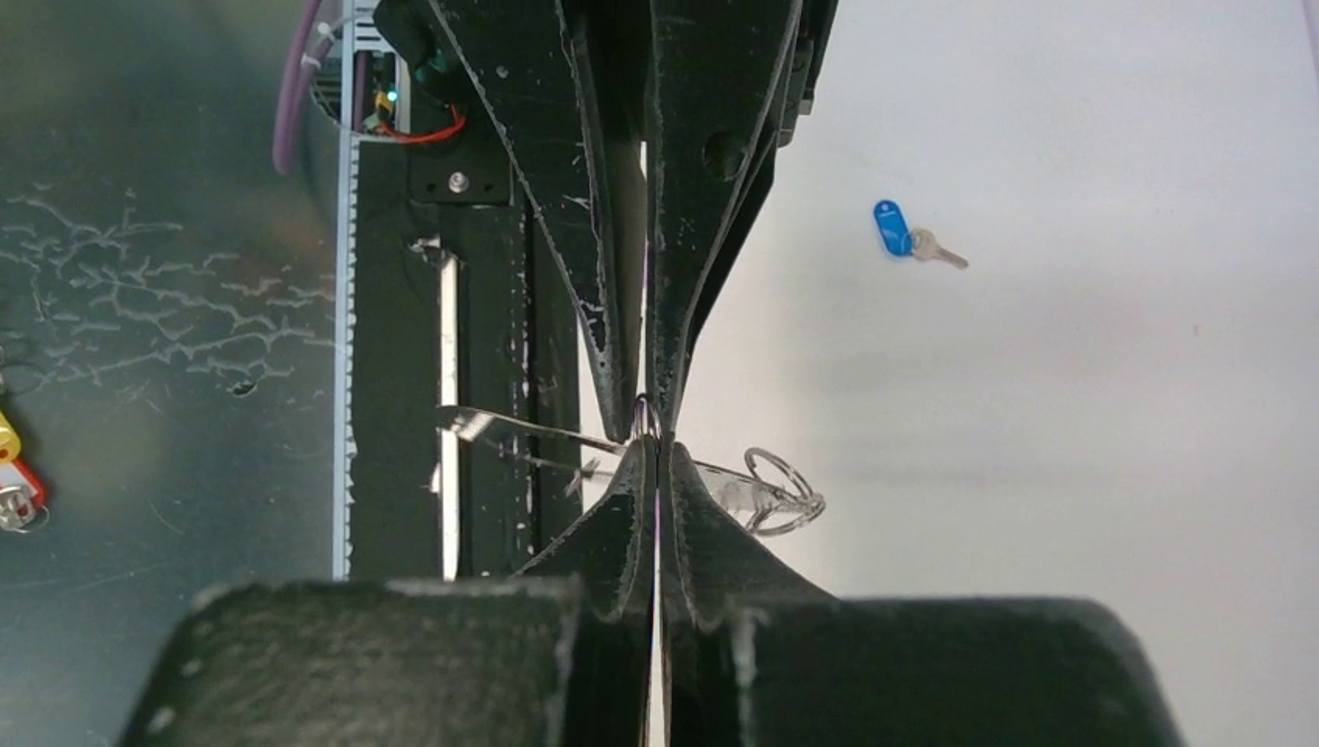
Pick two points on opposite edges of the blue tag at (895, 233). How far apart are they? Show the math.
Actual size ≈ 4.8 cm
Edge pixels: (883, 200), (903, 256)
Size in the image = √((903 − 883)² + (256 − 200)²) = 59 px
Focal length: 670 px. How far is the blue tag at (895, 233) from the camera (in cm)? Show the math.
Distance from the camera = focal length × actual size ÷ size in the image = 670 × 4.8 ÷ 59 = 54.5 cm
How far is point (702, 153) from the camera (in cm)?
11.6
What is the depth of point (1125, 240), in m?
0.572
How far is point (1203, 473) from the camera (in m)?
0.551
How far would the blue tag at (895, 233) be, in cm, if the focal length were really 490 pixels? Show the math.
Distance from the camera = focal length × actual size ÷ size in the image = 490 × 4.8 ÷ 59 = 39.9 cm
